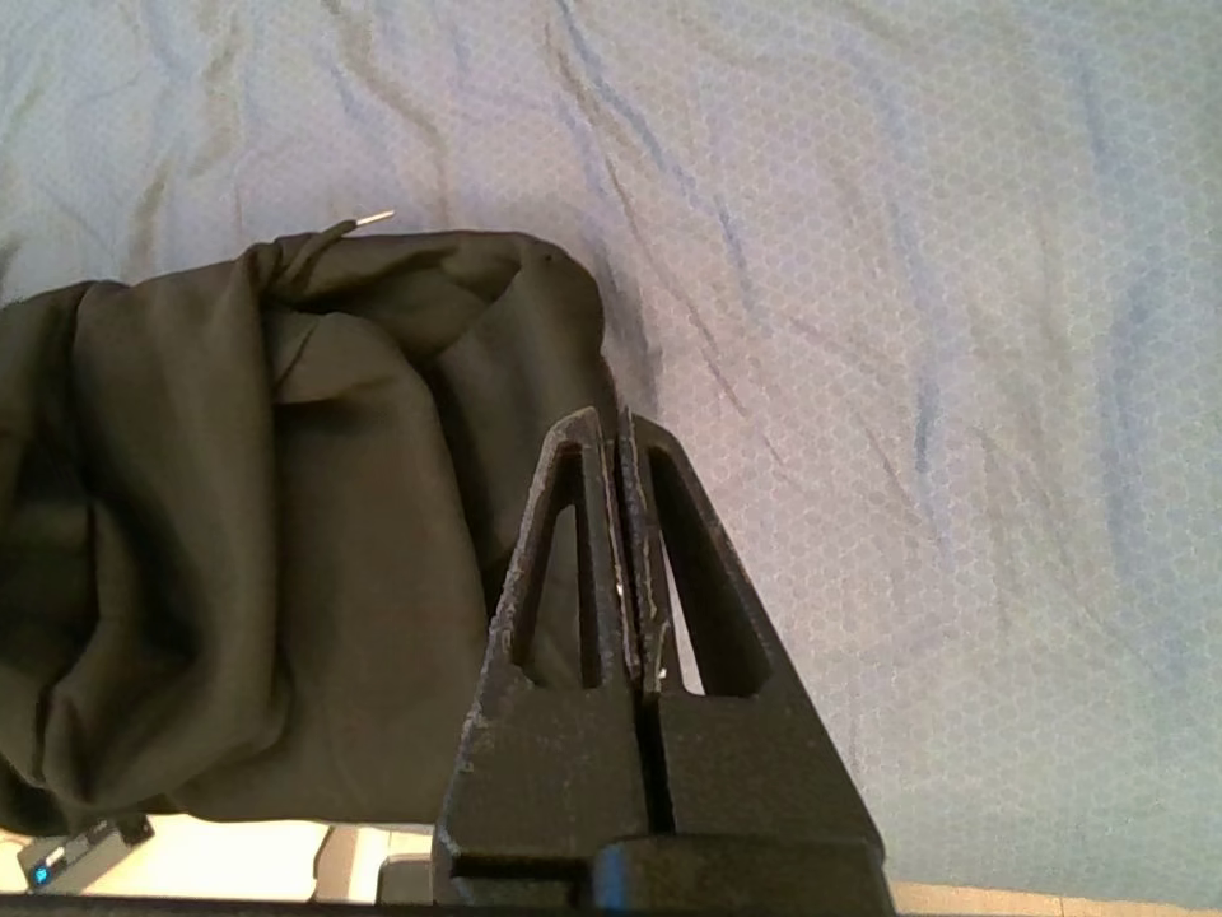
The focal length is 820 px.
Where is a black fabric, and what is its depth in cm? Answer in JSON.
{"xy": [119, 511], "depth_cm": 39.8}
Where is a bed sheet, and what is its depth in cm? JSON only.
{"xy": [956, 224], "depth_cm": 33.4}
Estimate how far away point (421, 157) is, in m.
0.414
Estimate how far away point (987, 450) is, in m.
0.327
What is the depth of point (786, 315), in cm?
35.6
